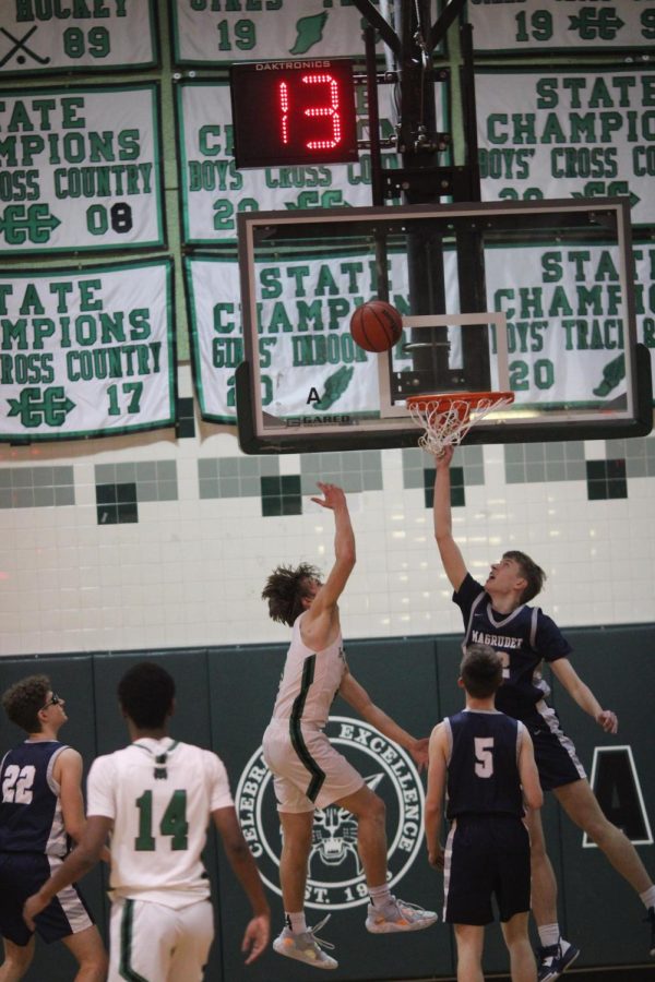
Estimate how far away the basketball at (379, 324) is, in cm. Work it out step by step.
Endpoints: (376, 300), (376, 353)
Actual size ≈ 26.9 cm
Size in the image = 353 - 300 = 53 px
Focal length ≈ 2610 px
Distance = focal length * actual size / size in the image = 2610 * 26.9 / 53 = 1324.7 cm
